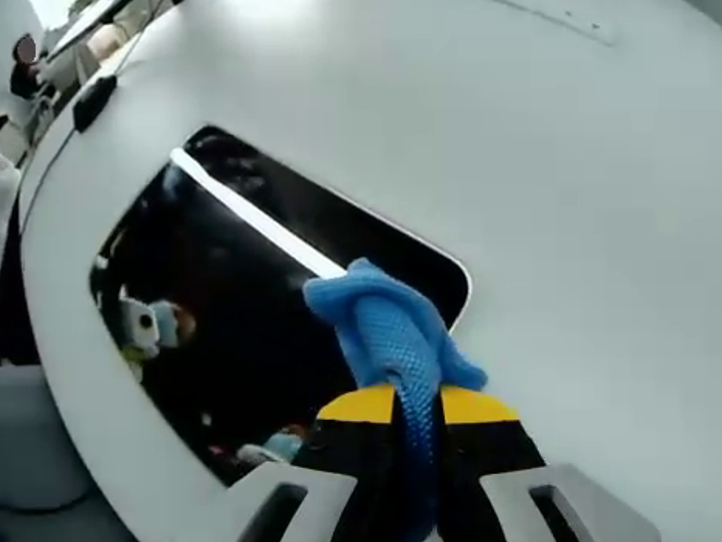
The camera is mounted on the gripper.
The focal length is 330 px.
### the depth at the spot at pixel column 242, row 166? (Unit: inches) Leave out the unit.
7.6

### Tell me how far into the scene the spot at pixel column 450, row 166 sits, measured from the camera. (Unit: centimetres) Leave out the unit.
17.2

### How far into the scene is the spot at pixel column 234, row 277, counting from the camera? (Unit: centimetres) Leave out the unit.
16.5

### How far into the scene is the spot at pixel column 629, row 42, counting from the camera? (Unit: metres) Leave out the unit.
0.199

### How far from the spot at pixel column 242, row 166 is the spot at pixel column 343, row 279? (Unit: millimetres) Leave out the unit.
116

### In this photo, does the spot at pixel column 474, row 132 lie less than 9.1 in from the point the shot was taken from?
yep

